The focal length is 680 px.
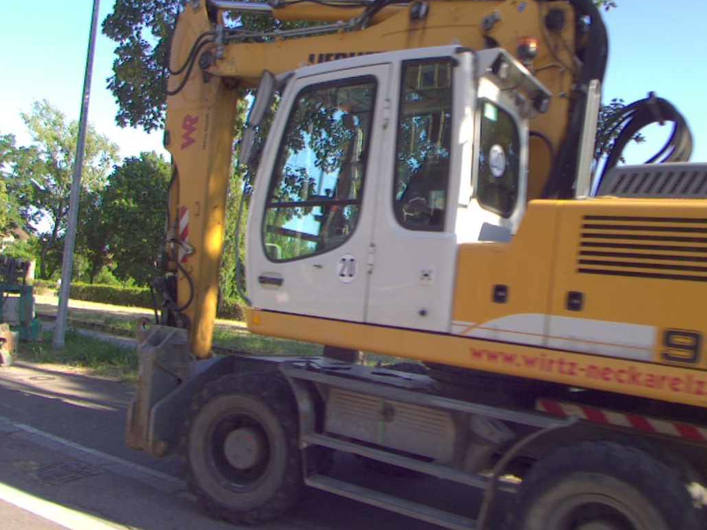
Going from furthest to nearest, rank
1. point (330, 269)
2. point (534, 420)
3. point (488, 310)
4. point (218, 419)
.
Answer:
point (218, 419), point (330, 269), point (488, 310), point (534, 420)

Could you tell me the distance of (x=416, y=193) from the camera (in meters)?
4.45

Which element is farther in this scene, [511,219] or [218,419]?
[218,419]

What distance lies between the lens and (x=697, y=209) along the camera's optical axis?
130 inches

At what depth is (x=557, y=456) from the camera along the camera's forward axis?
11.8 feet

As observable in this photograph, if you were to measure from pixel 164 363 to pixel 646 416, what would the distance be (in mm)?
3732

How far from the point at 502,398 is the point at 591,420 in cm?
72

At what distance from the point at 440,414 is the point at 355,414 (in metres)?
0.65

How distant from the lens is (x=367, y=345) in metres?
4.40

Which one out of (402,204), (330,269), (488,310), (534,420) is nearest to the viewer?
(534,420)

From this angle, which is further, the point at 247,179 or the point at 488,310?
the point at 247,179

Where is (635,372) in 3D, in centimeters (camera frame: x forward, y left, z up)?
(337, -146, -53)

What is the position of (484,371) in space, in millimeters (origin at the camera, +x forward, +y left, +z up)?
(3885, -769, -596)

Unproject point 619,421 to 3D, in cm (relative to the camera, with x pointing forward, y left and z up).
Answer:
(396, -162, -92)

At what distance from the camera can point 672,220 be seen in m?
3.36

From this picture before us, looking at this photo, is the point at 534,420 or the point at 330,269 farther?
the point at 330,269

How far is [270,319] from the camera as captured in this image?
4942mm

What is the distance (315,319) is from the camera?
15.4ft

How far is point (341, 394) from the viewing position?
178 inches

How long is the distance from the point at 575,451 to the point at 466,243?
4.46 feet

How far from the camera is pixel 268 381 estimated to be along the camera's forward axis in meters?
4.89

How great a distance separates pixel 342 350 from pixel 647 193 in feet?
6.96

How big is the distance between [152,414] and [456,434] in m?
2.64
